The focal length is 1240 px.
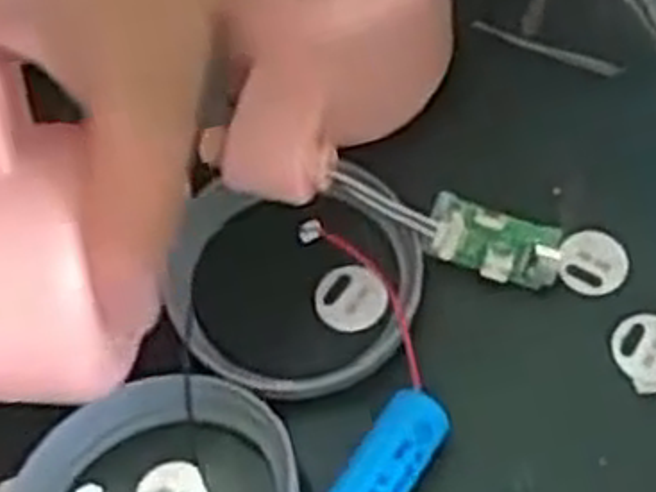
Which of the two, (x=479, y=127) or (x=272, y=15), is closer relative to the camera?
(x=272, y=15)

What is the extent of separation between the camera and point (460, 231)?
11.10 inches

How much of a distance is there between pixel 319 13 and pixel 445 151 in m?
0.056

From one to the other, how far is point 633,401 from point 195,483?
9.8 cm

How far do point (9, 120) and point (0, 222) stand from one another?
2.1 centimetres

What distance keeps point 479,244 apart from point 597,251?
0.097ft

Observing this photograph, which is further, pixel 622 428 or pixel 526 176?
pixel 526 176

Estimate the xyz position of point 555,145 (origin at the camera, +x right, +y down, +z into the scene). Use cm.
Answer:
(5.7, -2.5, 30.6)

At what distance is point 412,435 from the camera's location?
259 millimetres

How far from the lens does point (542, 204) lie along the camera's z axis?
0.975 feet

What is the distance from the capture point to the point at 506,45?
320 mm

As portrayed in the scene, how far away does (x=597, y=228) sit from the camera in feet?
0.962

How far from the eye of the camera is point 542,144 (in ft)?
1.005

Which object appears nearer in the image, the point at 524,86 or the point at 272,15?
the point at 272,15

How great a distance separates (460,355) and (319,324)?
35 millimetres

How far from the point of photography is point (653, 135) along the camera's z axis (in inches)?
12.01

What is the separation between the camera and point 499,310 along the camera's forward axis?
28.4cm

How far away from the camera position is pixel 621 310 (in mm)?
284

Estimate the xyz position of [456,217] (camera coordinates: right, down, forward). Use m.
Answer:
(0.030, -0.007, 0.282)

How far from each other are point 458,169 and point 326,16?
0.188 feet

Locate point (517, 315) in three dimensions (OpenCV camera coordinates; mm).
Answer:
(44, 16, 284)
